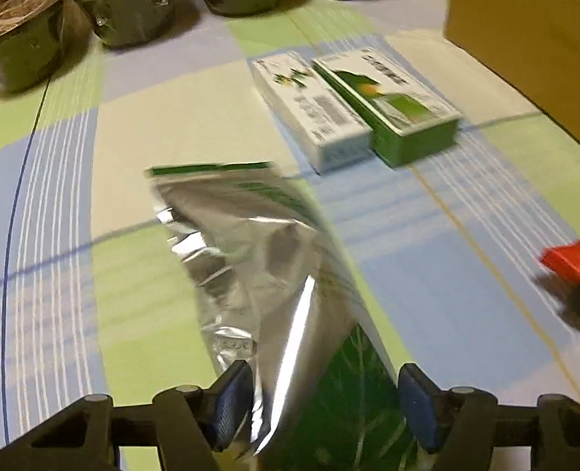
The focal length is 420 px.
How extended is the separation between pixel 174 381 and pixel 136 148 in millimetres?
189

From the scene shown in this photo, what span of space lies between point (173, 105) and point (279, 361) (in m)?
0.274

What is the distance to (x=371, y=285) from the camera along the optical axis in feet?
0.710

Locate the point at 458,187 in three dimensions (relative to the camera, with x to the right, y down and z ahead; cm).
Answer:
(11.0, -3.3, 25.8)

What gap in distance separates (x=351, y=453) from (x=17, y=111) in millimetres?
456

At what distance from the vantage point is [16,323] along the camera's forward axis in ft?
0.710

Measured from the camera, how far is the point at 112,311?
218 mm

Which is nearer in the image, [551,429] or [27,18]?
[551,429]

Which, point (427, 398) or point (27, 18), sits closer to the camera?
point (427, 398)

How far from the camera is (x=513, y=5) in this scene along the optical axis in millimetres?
287

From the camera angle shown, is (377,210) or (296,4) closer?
(377,210)

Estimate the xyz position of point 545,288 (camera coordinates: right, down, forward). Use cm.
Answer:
(14.5, 2.8, 20.5)

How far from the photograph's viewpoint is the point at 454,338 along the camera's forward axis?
19.3cm

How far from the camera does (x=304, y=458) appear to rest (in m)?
0.120

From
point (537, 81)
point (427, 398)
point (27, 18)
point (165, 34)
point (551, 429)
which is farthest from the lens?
point (165, 34)

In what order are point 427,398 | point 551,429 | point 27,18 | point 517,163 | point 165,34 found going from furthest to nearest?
point 165,34 → point 27,18 → point 517,163 → point 427,398 → point 551,429

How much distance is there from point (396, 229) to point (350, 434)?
141 mm

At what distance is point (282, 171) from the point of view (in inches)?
10.81

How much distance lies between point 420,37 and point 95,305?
393 mm

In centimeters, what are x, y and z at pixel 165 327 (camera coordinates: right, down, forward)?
(-6.6, 4.7, 20.9)

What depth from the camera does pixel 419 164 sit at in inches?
10.74

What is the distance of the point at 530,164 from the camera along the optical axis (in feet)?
0.884

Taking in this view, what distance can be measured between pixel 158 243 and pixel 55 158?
0.500 feet
